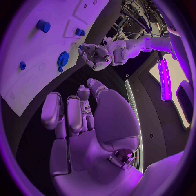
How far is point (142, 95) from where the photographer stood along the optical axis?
1.526 meters

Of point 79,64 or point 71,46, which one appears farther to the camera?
point 79,64

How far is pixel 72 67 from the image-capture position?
1.162 feet

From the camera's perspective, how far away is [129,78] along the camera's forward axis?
2.480m

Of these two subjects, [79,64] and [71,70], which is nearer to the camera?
[71,70]

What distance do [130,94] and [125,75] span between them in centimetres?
92.7

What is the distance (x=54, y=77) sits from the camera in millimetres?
212

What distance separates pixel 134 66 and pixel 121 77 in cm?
80.7

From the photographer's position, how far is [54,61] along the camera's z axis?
15.8 centimetres

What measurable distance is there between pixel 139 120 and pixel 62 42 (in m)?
2.006

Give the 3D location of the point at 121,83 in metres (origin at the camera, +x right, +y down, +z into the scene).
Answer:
(1.133, -0.498, 2.271)

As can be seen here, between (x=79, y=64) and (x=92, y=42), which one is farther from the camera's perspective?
(x=79, y=64)

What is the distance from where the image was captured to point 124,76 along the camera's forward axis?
8.380ft

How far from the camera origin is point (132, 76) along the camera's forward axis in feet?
7.633

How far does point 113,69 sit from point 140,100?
4.880 feet

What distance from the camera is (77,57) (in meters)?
0.320

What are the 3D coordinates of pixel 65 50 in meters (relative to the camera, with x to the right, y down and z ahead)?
(-0.130, -0.158, 0.177)
